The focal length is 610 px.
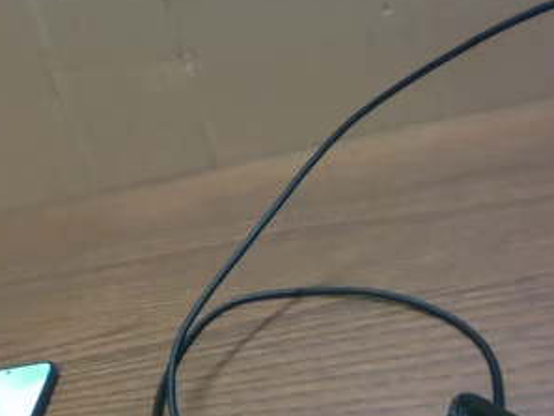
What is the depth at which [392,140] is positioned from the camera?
59.7cm

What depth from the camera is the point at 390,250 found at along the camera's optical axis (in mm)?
446

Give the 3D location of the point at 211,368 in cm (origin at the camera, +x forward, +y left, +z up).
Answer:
(37.9, 4.2, -10.0)

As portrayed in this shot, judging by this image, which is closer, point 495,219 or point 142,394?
point 142,394

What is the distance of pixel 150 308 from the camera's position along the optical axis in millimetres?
450

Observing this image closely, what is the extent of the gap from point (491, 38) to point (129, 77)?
34.0 centimetres

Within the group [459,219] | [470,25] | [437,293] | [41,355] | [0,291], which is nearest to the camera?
[437,293]

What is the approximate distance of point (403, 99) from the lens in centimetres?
61.2

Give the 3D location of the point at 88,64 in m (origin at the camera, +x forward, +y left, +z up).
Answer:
(0.610, 0.197, 0.151)

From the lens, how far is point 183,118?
63.2 cm

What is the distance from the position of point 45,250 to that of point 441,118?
0.403m

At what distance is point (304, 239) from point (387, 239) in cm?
6.2

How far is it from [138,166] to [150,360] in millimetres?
310

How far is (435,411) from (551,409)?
4.9 centimetres

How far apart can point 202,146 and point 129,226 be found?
4.89 inches

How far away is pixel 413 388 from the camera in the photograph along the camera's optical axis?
0.335 metres

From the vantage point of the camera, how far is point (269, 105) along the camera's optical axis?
621 millimetres

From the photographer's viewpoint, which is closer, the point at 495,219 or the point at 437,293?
the point at 437,293

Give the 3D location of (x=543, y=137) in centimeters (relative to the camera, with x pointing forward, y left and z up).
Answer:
(53.6, -20.8, 5.7)

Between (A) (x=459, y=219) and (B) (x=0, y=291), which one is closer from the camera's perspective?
(A) (x=459, y=219)

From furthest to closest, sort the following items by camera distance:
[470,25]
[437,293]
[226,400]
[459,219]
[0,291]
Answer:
[470,25]
[0,291]
[459,219]
[437,293]
[226,400]

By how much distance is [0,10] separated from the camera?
0.586 meters

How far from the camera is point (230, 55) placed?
59.8 cm
